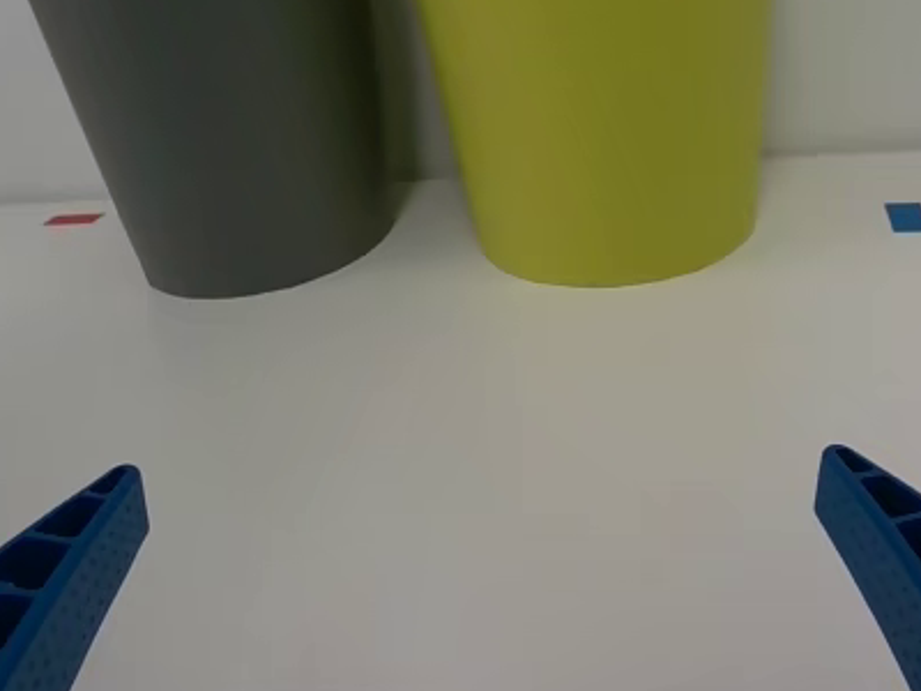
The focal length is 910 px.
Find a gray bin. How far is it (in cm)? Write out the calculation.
Location: (219, 58)
Edges: (73, 97), (374, 54)
Size in pixels = sqrt((374 - 73)**2 + (97 - 54)**2) = 304 px
Physical size ~ 16.3 cm
Depth = focal length * physical size / size in pixels = 910 * 16.3 / 304 = 48.8 cm
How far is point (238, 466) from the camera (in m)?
0.360
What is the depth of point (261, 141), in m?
0.476
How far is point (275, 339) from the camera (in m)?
0.455
